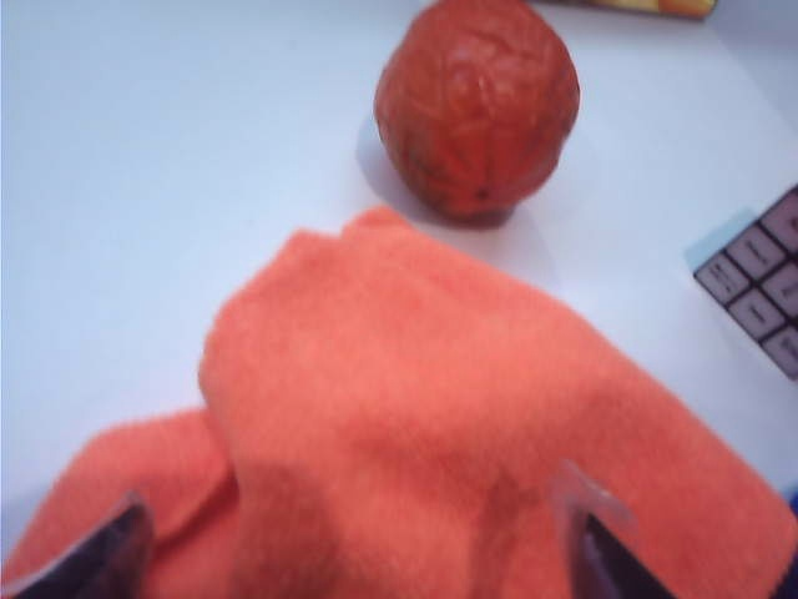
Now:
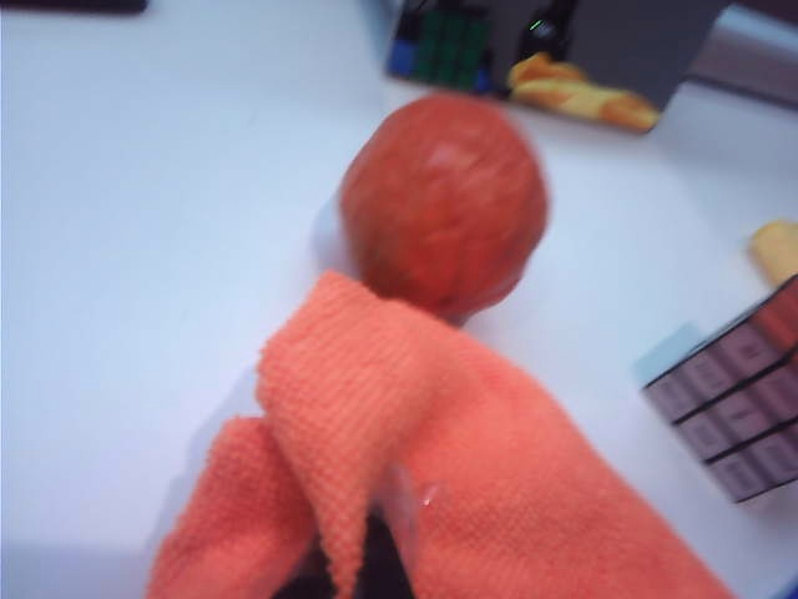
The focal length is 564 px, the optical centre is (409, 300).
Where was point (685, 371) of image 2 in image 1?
[733, 252]
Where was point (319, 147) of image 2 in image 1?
[358, 66]
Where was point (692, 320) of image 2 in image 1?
[751, 206]
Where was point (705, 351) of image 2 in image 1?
[752, 229]
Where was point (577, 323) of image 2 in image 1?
[624, 216]
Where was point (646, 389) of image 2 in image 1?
[695, 276]
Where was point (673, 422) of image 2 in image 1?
[724, 305]
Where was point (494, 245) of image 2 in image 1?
[520, 132]
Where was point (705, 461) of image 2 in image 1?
[757, 341]
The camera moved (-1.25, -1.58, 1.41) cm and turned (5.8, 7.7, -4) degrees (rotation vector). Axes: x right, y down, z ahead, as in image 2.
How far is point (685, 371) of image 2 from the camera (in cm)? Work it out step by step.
Same point in image 1: (733, 252)
Lens distortion: small
Without the rotation = (733, 252) rotated by (-5.8, -7.7, 4) degrees = (639, 329)
Parallax in x = 639 − 685 = -46 px
Pixels from centre = 639 − 409 = 230 px
Depth = (focal length × move right − pixels from centre × move ahead) ÷ parallax = (564 × (-1.25) − 230 × 1.41) ÷ (-46) = (-705 − 324.3) ÷ (-46) = -1029.3 ÷ (-46) = 22.4 cm
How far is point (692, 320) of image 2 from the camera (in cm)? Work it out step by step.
Same point in image 1: (751, 206)
Lens distortion: small
Without the rotation = (751, 206) rotated by (-5.8, -7.7, 4) degrees = (655, 288)
Parallax in x = 655 − 692 = -37 px
Pixels from centre = 655 − 409 = 246 px
Depth = (focal length × move right − pixels from centre × move ahead) ÷ parallax = (564 × (-1.25) − 246 × 1.41) ÷ (-37) = (-705 − 346.86) ÷ (-37) = -1051.86 ÷ (-37) = 28.4 cm
